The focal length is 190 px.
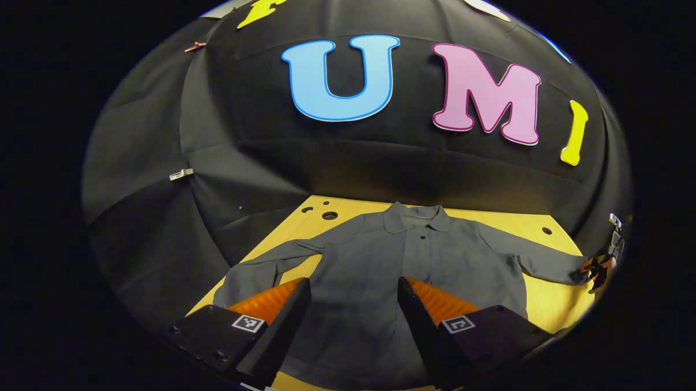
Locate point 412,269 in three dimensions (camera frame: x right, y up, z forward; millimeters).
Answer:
(138, -182, 354)

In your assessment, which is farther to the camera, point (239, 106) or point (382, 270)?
point (239, 106)

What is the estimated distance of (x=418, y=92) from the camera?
376 mm

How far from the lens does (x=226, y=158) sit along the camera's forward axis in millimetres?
623

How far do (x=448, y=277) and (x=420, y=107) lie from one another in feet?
1.518

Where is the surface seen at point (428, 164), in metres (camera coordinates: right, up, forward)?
(0.240, 0.107, 0.507)

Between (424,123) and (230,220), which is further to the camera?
(230,220)

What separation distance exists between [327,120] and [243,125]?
13.98 inches

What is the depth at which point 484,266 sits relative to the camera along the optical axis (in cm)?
30.4

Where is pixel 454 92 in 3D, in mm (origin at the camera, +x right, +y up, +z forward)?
(262, 298, 338)

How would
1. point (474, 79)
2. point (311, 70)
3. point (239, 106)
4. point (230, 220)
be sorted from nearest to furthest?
point (474, 79)
point (311, 70)
point (239, 106)
point (230, 220)

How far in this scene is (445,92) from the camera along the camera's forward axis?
13.74 inches

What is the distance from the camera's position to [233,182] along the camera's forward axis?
65.4 centimetres

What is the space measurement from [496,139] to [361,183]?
46.9 cm

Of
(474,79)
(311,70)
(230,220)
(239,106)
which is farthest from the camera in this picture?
(230,220)

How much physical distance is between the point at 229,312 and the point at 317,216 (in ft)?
1.844

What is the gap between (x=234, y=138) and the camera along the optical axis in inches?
24.13

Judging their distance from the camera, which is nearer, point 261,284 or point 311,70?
point 261,284

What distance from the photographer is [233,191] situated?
663mm

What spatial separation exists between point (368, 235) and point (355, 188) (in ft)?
0.740

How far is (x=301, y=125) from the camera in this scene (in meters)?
0.526

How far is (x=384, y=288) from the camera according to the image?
12.47 inches

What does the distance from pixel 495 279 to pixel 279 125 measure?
0.771 meters
